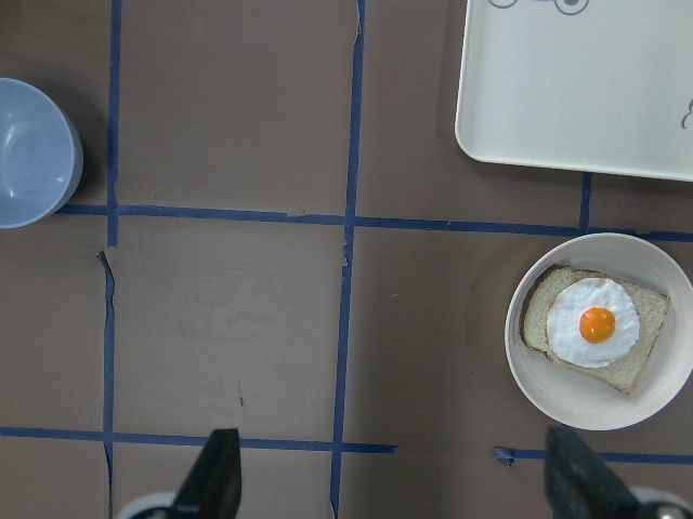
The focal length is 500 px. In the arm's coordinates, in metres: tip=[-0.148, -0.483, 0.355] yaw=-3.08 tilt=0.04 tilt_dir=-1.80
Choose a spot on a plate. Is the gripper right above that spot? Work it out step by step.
Plate: pixel (578, 400)
Going straight down, the gripper lands at: (357, 293)
Gap right in the image ≈ 0.228 m
Gap up in the image ≈ -0.114 m
Image right, in the arm's axes = (cos(yaw), sin(yaw)) = (cos(-3.08), sin(-3.08)) = (-0.998, -0.062)
Image up, in the arm's axes = (-sin(yaw), cos(yaw)) = (0.062, -0.998)
Move = gap right × image right + gap up × image up = 0.228 × (-0.998, -0.062) + (-0.114) × (0.062, -0.998) = (-0.235, 0.100) m
Target = tip + move = (-0.148, -0.483) + (-0.235, 0.100) = (-0.383, -0.383) m
Distance to move = √((-0.235)² + 0.100²) = 0.255 m
Lined up (within 0.02 m)? 0.255 ≥ 0.02, so no
